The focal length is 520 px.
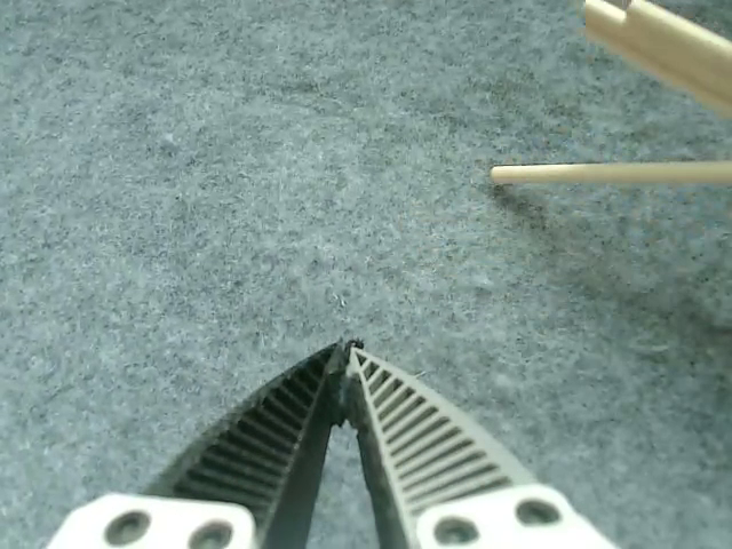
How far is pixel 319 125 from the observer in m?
0.20

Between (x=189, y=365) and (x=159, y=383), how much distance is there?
1.1 cm

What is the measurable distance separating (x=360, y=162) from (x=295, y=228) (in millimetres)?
34

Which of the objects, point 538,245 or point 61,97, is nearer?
point 538,245

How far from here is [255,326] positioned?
16.9 centimetres

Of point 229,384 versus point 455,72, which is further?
point 455,72

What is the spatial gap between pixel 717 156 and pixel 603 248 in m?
0.05

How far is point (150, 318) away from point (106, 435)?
39 mm

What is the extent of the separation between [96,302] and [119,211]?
3.6cm

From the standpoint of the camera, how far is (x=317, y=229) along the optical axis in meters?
0.18

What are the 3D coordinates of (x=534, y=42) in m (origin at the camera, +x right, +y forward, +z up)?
(0.063, 0.193, 0.086)

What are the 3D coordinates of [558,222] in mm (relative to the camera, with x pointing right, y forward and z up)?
(62, 166, 16)

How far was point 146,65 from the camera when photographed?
22.0 centimetres

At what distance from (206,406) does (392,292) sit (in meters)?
0.07

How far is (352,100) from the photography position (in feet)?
0.65

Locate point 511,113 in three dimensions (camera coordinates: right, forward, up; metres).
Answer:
(0.052, 0.184, 0.056)

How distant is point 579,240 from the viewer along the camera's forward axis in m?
0.16

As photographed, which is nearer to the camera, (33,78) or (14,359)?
(14,359)

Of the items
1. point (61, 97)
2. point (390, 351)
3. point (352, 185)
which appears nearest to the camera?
point (390, 351)

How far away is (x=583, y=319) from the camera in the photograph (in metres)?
0.15

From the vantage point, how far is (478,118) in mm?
185

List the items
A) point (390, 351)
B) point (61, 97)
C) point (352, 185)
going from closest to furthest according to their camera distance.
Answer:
point (390, 351), point (352, 185), point (61, 97)

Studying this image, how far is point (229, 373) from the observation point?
6.50 inches
